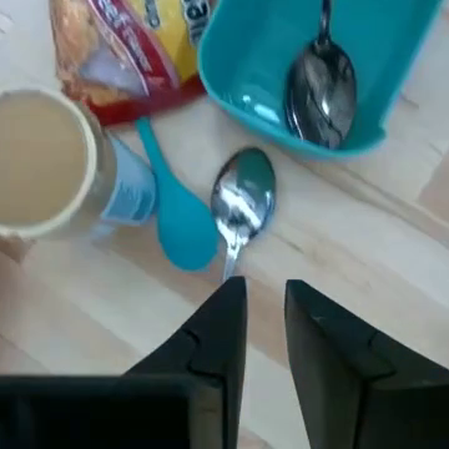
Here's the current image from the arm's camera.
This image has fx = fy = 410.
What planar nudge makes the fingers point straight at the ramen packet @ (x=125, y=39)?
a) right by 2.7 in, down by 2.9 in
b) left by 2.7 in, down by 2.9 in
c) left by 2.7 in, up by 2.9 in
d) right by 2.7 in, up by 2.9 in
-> c
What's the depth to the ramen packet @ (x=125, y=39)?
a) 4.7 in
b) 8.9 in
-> b
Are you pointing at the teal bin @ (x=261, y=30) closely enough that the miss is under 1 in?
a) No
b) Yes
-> a
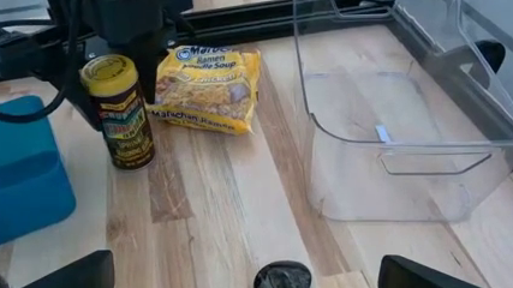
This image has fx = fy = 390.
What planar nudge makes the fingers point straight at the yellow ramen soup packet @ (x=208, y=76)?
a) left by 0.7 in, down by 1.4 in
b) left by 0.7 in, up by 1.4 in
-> b
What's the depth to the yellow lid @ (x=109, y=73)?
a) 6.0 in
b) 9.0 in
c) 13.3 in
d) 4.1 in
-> c
